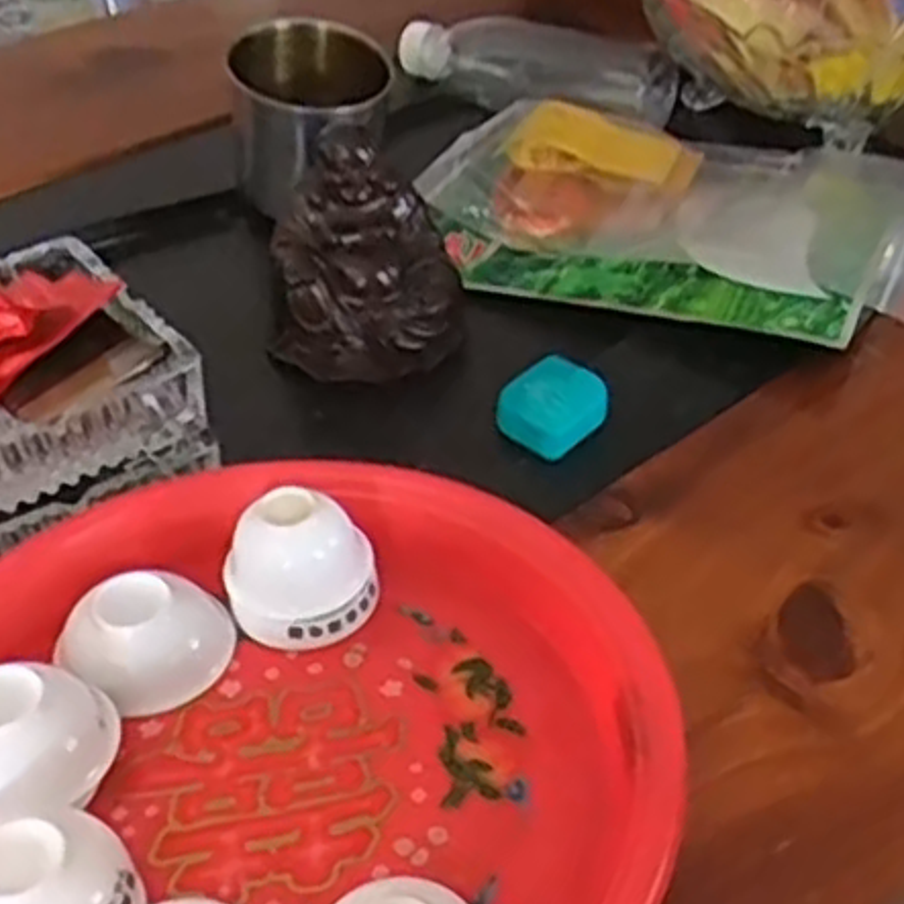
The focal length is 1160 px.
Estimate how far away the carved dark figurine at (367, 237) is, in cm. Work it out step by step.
Opposite edges: (355, 125), (355, 383)
Actual size ≈ 12.3 cm
Apparent size = 383 − 125 = 258 px
Distance from the camera = focal length × actual size / apparent size = 1160 × 12.3 / 258 = 55.3 cm
